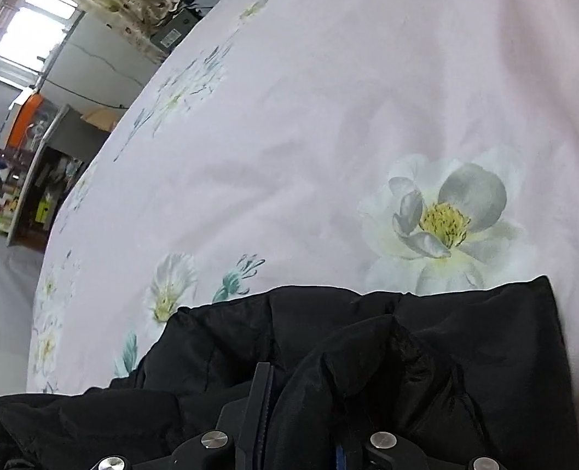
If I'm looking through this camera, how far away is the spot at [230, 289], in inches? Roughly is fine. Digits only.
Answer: 10
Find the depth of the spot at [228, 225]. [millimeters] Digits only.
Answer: 287
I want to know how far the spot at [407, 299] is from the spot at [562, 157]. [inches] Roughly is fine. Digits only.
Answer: 4
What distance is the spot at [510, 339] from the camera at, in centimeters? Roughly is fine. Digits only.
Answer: 11
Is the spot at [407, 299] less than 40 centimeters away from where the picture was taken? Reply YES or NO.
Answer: YES
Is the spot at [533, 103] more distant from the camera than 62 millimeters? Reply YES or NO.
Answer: YES
